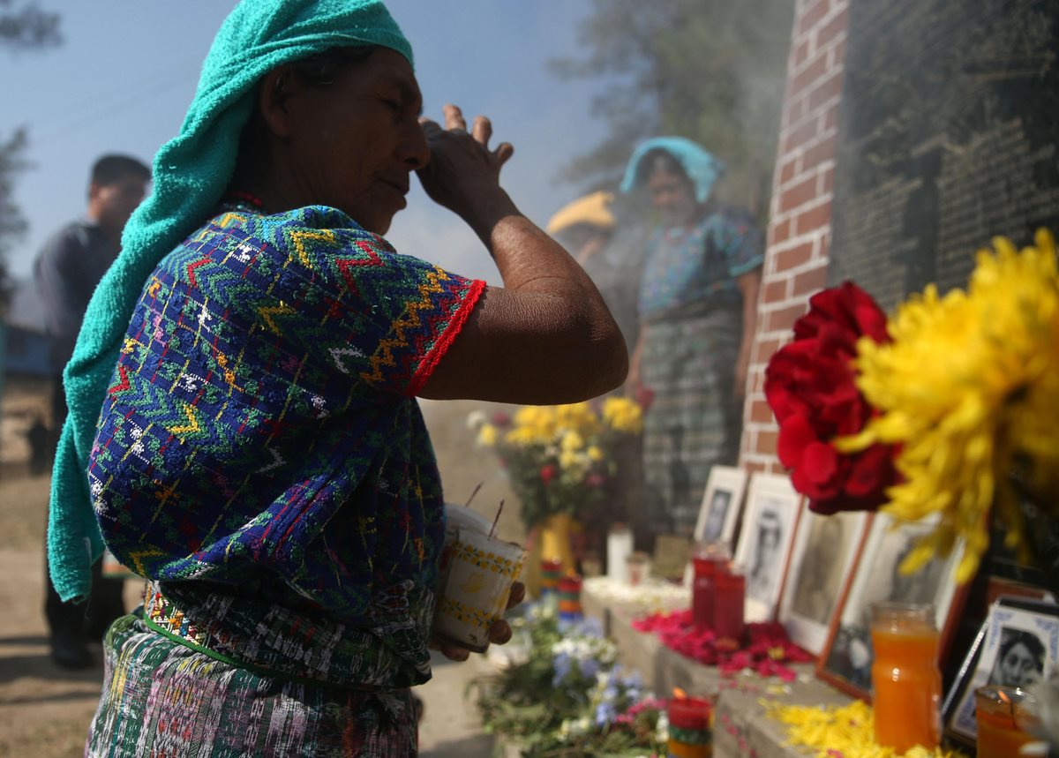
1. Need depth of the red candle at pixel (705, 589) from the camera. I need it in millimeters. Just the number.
2095
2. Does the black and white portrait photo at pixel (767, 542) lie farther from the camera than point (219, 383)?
yes
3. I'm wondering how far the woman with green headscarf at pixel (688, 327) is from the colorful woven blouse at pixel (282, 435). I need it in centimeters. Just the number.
244
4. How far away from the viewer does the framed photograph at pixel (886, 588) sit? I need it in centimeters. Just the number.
184
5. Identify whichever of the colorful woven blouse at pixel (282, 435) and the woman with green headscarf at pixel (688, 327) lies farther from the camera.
woman with green headscarf
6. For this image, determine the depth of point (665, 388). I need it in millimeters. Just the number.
3512
